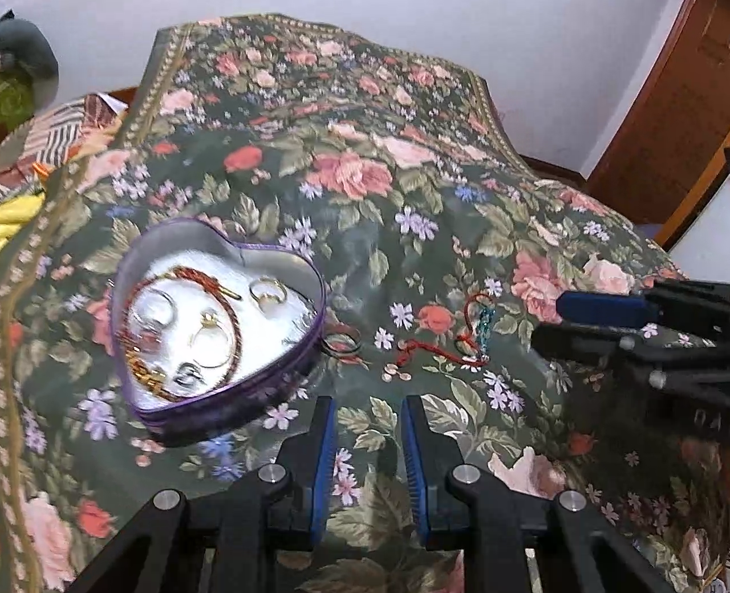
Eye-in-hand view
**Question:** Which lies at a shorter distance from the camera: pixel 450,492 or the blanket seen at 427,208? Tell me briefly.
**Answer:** pixel 450,492

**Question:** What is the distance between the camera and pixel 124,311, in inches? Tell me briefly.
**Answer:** Somewhere near 5.0 in.

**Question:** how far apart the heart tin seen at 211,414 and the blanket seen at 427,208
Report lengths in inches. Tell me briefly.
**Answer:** Close to 7.2 in.

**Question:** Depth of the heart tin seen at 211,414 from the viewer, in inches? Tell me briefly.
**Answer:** Roughly 4.9 in.

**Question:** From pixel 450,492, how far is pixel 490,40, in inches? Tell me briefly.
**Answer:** About 71.1 in.

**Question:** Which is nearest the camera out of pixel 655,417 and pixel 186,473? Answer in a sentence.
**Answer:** The nearer one is pixel 655,417.

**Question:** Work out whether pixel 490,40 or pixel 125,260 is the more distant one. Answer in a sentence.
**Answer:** Pixel 490,40 is deeper.

